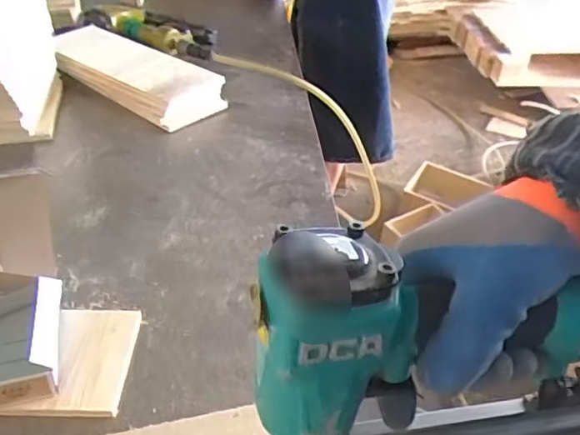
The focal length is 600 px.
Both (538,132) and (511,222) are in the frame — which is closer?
(511,222)

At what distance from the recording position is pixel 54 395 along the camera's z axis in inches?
20.74

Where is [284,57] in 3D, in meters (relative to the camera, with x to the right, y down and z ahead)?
(-0.011, -0.314, 1.172)

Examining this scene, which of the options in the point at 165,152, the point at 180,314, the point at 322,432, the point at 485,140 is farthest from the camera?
the point at 485,140

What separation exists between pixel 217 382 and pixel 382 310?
34.5 centimetres

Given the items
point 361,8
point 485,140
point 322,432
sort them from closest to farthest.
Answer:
point 322,432
point 361,8
point 485,140

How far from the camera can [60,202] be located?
77.9 cm

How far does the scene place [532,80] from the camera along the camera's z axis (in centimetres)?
258.9

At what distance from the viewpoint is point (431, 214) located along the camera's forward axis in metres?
1.91

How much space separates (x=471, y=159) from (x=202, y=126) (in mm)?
1663

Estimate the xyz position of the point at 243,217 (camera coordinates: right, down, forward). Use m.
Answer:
(-0.059, -0.001, 0.769)

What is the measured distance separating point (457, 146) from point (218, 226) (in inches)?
74.29

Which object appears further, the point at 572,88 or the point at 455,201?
the point at 572,88

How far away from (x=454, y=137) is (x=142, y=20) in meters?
1.61

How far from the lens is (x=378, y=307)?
0.850 ft

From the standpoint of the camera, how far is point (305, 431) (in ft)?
0.93

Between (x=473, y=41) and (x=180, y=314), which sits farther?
(x=473, y=41)

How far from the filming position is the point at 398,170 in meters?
2.29

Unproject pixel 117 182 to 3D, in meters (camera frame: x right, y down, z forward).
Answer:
(-0.233, -0.047, 0.812)

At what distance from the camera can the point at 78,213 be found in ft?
2.51

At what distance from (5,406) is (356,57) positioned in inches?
47.61

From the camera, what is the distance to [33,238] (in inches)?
28.52

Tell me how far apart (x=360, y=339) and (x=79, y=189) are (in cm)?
64.2
